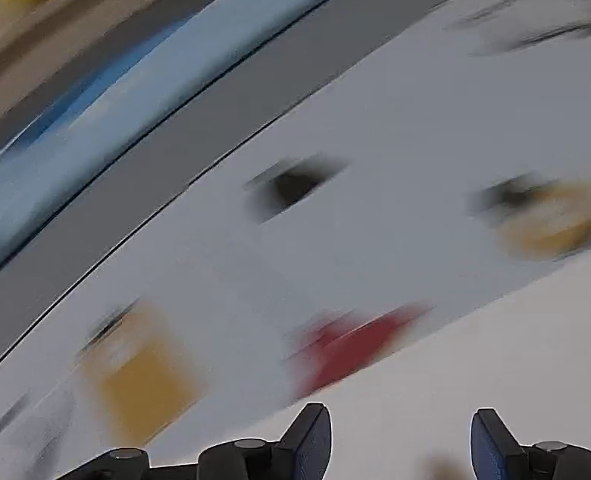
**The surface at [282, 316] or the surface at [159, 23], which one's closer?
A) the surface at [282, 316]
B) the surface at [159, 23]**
A)

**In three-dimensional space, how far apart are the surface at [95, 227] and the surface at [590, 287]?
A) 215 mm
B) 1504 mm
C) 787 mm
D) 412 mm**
D)

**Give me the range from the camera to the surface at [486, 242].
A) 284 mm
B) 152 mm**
A)

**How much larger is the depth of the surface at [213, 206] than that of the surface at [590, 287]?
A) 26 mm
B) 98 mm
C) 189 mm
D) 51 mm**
C)

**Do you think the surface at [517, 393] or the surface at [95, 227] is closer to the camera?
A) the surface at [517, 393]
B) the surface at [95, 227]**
A)

